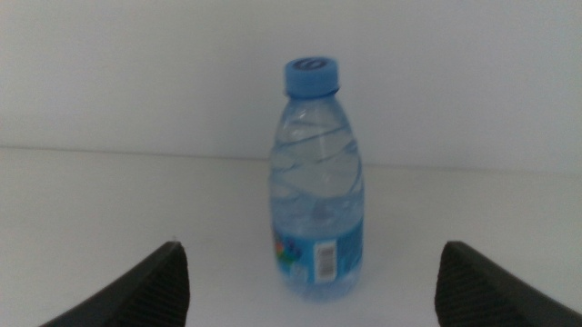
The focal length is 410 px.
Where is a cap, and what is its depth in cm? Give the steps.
Position in the image: (312, 71)
Endpoints: (286, 78), (337, 76)
Size in the image = √((337 − 286)² + (78 − 76)²) = 51 px
True size ≈ 3.0 cm
Distance from the camera = focal length × true size / size in the image = 410 × 3.0 / 51 = 24.1 cm
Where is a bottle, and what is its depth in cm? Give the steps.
Position in the image: (304, 222)
Endpoints: (316, 57), (316, 301)
Size in the image = 301 − 57 = 244 px
True size ≈ 17.1 cm
Distance from the camera = focal length × true size / size in the image = 410 × 17.1 / 244 = 28.7 cm
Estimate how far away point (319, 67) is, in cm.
23.8
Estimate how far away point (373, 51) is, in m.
0.396
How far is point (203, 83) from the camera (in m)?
0.456
